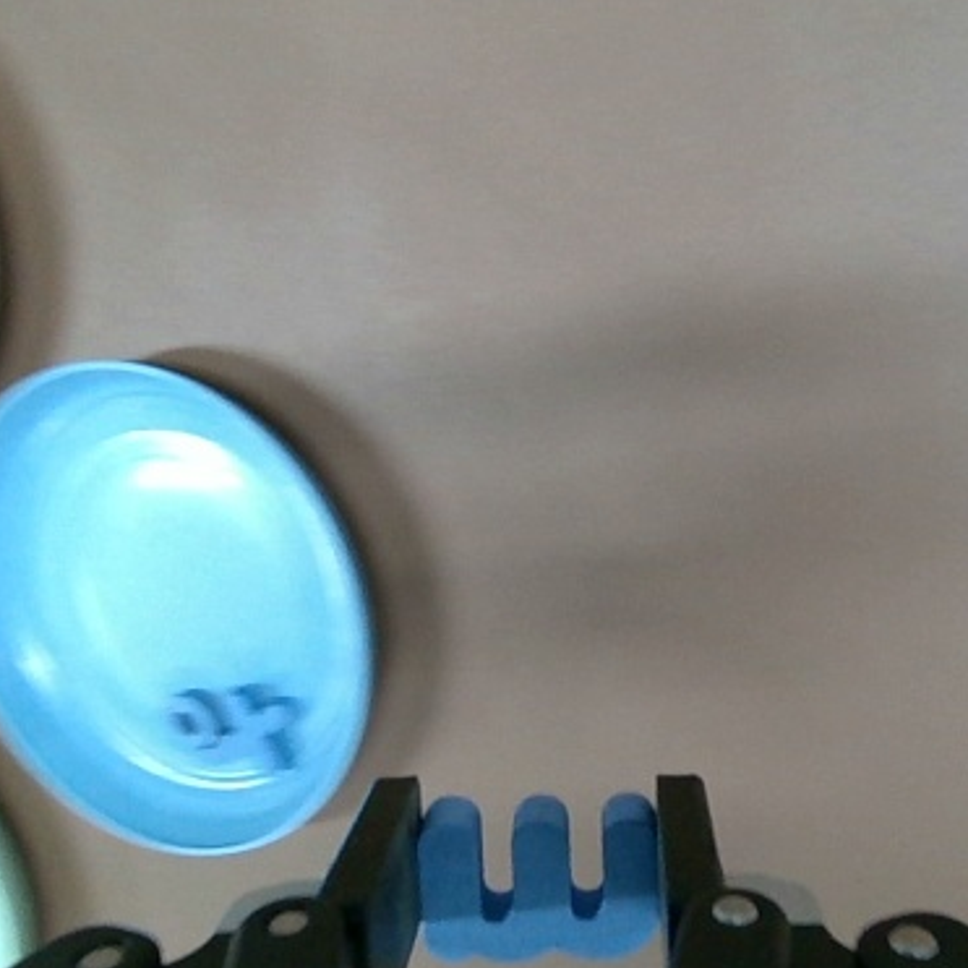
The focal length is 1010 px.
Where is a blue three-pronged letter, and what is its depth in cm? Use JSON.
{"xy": [538, 875], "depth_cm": 14.9}
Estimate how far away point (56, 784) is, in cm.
41.3
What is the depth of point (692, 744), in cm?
34.1
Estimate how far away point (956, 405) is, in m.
0.293
